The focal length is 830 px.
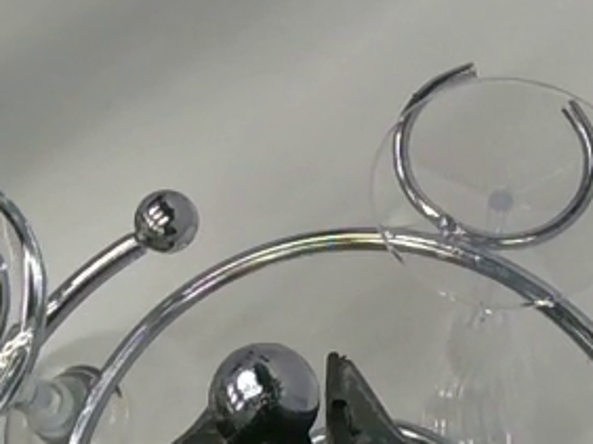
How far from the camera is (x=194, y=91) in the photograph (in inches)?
20.35

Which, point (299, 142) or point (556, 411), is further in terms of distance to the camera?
point (299, 142)

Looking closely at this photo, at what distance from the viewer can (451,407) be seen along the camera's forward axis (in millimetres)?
399

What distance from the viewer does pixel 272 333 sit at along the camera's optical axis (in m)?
0.432

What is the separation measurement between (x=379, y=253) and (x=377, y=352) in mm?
56

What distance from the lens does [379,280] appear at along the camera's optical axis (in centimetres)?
43.7

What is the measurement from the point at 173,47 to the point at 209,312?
0.618 feet

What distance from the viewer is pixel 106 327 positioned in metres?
0.448

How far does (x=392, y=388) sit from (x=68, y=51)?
1.020 ft

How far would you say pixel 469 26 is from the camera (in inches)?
20.00

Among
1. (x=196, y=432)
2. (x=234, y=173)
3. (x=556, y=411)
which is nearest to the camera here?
(x=196, y=432)

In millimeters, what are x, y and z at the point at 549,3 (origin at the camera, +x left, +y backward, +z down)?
(-155, -507, -133)

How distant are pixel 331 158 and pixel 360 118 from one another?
1.25 inches

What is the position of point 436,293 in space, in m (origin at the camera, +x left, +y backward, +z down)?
(-0.073, -0.428, 0.038)

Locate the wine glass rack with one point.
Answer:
(270, 381)

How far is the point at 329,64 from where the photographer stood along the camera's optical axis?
0.511 m

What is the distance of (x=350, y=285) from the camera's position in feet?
1.439
